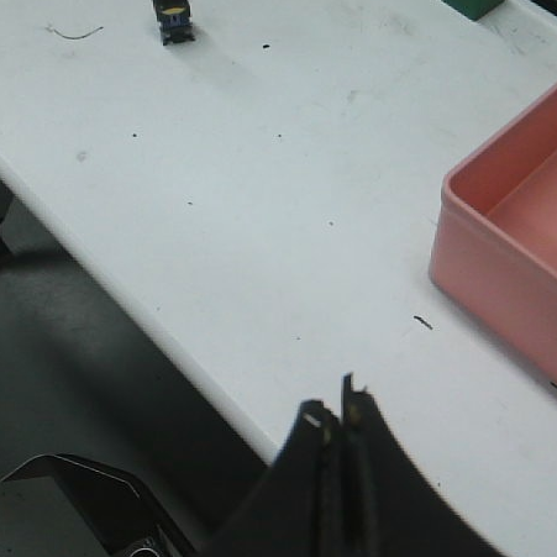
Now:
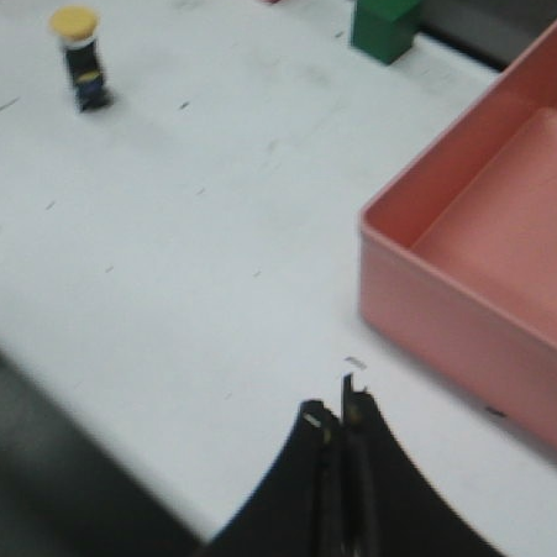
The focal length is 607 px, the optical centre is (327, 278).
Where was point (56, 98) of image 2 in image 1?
[141, 28]
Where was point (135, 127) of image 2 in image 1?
[217, 65]
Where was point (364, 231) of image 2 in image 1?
[448, 196]
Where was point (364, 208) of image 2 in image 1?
[451, 173]
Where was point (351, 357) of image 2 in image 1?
[418, 317]
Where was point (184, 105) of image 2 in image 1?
[266, 46]
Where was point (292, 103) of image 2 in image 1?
[375, 52]
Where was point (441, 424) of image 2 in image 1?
[502, 393]
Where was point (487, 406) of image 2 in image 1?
[549, 381]
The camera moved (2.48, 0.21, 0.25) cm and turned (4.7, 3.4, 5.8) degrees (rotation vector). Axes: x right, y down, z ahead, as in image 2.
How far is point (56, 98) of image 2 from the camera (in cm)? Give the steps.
Match in image 1: (141, 28)
Lens distortion: small
With the camera's turn undone = (141, 28) rotated by (-4.7, -3.4, -5.8) degrees = (85, 101)
Disparity in x = 85 - 56 = 29 px
Pixels from centre = 85 - 327 = -242 px
Depth = (focal length × move right - pixels from centre × move ahead) / disparity = (607 × 2.48 - (-242) × 0.25) / 29 = (1505.36 - (-60.5)) / 29 = 1565.86 / 29 = 54.0 cm
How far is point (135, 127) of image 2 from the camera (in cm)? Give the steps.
Match in image 1: (217, 65)
Lens distortion: small
With the camera's turn undone = (217, 65) rotated by (-4.7, -3.4, -5.8) degrees = (164, 131)
Disparity in x = 164 - 135 = 29 px
Pixels from centre = 164 - 327 = -163 px
Depth = (focal length × move right - pixels from centre × move ahead) / disparity = (607 × 2.48 - (-163) × 0.25) / 29 = (1505.36 - (-40.75)) / 29 = 1546.11 / 29 = 53.3 cm
